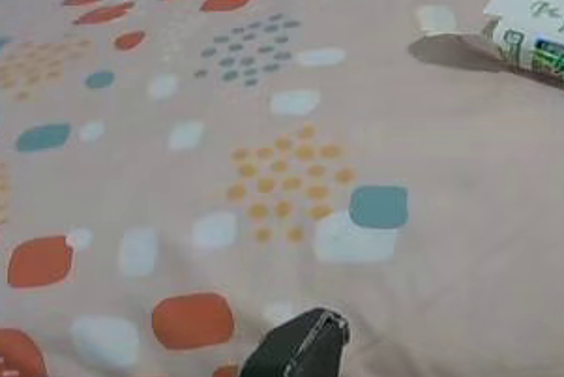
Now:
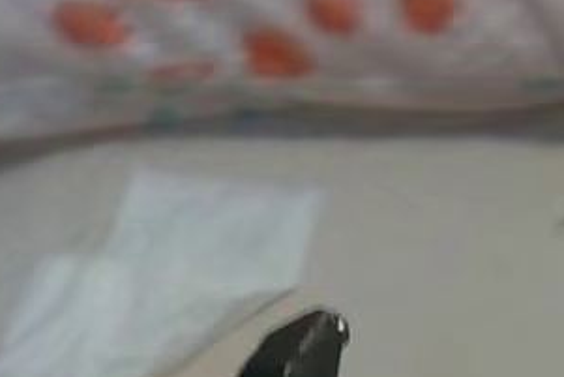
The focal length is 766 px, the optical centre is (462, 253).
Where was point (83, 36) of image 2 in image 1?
out of view
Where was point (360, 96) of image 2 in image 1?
out of view
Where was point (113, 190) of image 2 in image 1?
out of view
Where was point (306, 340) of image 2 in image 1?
on the gripper
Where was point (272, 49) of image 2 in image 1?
out of view
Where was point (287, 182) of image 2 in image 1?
out of view
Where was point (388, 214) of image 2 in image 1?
out of view
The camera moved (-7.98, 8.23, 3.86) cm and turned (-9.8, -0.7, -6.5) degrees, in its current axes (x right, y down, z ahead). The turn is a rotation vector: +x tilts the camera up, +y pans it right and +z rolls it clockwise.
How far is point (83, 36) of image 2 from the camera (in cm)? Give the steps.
Match in image 1: out of view, so can't triangulate
Depth by eye ~ 30.7 cm
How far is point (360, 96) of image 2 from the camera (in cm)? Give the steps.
Match in image 1: out of view, so can't triangulate
Depth by eye ~ 32.6 cm
